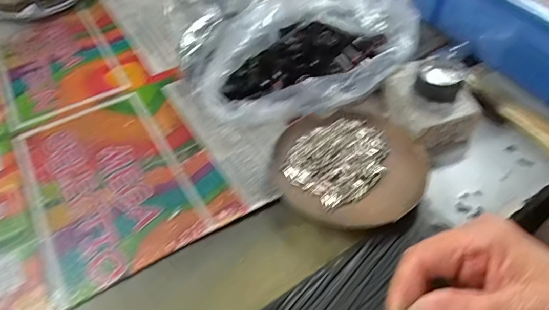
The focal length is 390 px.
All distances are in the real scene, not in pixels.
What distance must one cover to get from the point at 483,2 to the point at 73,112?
393 mm

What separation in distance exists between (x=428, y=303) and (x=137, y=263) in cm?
18.3

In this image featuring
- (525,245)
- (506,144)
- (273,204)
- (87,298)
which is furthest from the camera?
(506,144)

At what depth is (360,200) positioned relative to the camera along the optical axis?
0.283m

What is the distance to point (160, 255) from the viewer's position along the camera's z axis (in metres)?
0.266

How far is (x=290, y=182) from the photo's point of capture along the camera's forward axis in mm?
295

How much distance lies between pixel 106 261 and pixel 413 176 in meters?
0.225

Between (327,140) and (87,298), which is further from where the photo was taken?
(327,140)

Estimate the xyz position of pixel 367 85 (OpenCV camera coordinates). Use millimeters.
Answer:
(83, -62, 350)

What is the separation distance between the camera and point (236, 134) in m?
0.337

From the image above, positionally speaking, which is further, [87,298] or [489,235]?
[87,298]

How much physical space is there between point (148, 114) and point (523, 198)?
1.045 feet

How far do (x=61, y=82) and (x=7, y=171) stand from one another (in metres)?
0.115

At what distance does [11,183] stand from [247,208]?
0.627 feet

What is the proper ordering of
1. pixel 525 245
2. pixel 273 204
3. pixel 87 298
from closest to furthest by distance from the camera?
pixel 525 245 → pixel 87 298 → pixel 273 204

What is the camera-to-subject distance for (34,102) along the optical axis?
37.8 centimetres

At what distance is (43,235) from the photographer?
11.02 inches

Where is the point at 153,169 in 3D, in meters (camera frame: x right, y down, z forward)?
(-0.098, 0.012, 0.318)

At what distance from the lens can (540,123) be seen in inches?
13.01

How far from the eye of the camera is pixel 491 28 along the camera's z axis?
1.220ft

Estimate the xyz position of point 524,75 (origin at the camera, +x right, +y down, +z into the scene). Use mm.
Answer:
(233, -74, 366)

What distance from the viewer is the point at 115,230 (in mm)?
282
